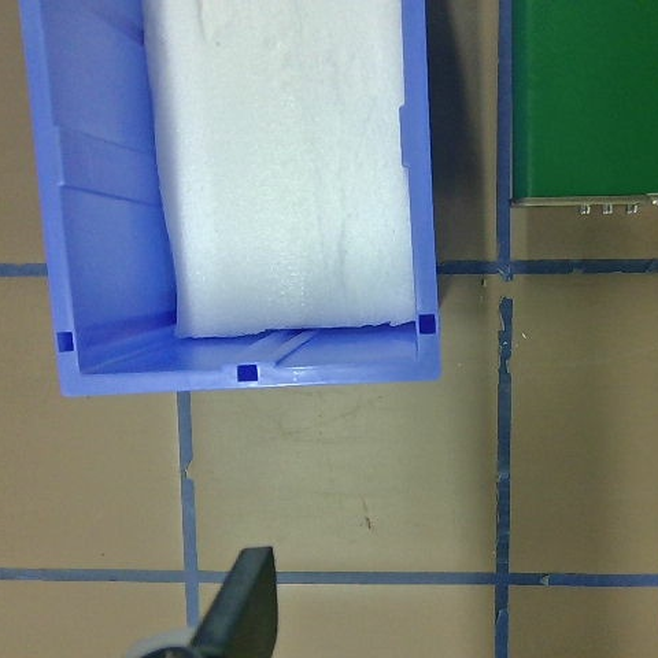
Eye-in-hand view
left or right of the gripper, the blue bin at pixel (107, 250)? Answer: Going by the photo, left.
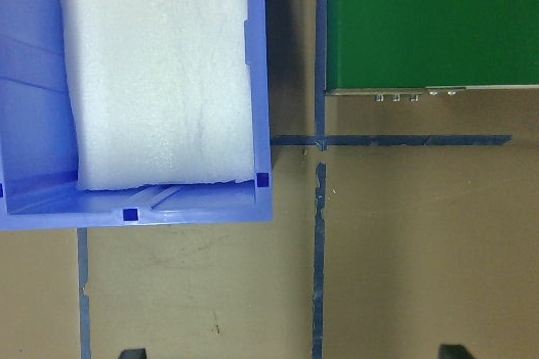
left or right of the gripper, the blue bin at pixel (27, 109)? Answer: Going by the photo, left.
